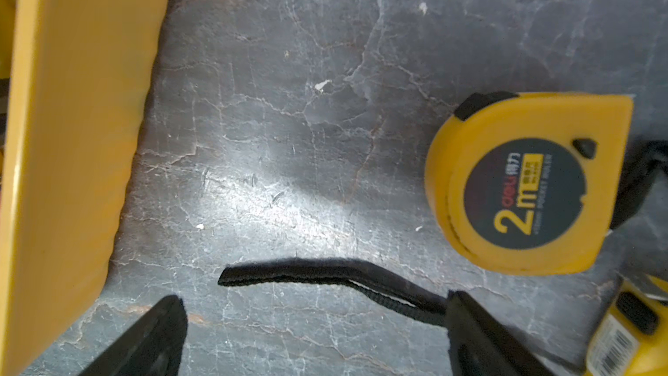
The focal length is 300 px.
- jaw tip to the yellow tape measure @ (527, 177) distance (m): 0.08
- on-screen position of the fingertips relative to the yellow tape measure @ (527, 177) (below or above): below
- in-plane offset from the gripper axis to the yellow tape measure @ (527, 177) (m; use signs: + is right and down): 0.07, -0.04
